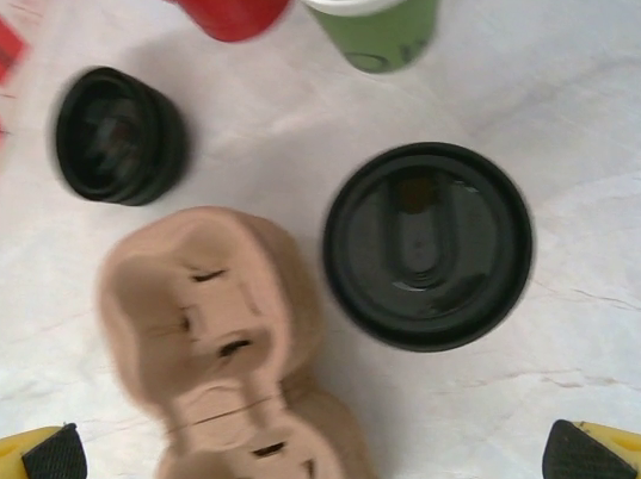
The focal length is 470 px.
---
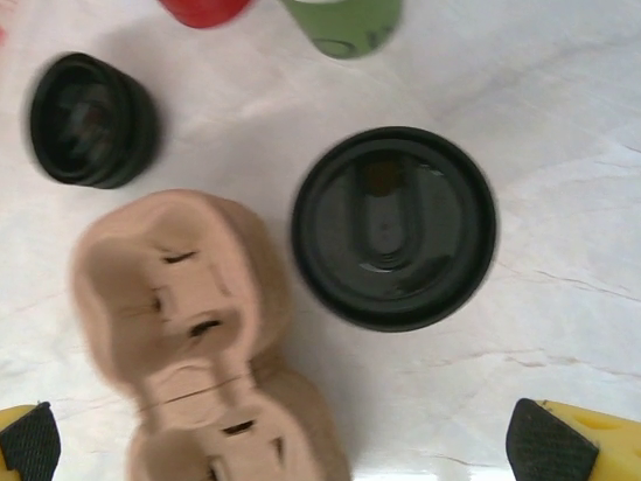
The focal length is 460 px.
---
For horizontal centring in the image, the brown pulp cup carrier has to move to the right.
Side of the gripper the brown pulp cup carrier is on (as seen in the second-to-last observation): left
